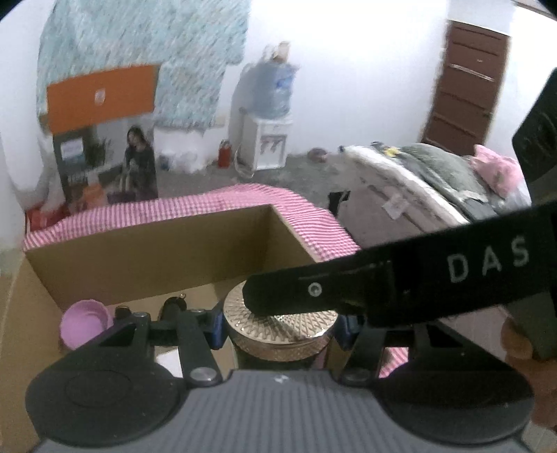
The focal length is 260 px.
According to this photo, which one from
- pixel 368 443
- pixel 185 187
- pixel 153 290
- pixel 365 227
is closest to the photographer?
pixel 368 443

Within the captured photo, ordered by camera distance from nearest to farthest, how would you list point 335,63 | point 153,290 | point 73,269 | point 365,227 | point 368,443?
point 368,443 < point 73,269 < point 153,290 < point 365,227 < point 335,63

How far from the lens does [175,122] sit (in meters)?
1.511

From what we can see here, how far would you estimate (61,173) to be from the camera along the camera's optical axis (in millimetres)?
745

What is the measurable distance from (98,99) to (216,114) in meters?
1.018

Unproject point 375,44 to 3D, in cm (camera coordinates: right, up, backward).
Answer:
(81.4, 166.5, -166.8)

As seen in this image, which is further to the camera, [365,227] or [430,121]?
[430,121]

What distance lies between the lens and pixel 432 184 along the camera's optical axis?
615mm

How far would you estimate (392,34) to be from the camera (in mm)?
1644

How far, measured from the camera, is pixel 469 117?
1.966 m

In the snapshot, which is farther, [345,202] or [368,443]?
[345,202]

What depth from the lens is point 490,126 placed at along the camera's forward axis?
1.781m

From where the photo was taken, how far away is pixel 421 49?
1836 mm

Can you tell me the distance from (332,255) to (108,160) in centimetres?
98.0

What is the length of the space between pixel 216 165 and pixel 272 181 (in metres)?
0.419

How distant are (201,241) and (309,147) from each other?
1986 mm

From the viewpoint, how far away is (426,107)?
2.355 metres

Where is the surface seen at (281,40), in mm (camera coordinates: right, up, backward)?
(4, 1376, -1424)

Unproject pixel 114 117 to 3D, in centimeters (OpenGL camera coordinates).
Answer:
(-64.3, 46.6, -77.7)

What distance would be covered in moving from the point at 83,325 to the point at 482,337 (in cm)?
75.1

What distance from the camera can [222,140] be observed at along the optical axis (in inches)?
66.07

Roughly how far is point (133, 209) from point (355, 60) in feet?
6.991

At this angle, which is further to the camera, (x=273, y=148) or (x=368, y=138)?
(x=368, y=138)
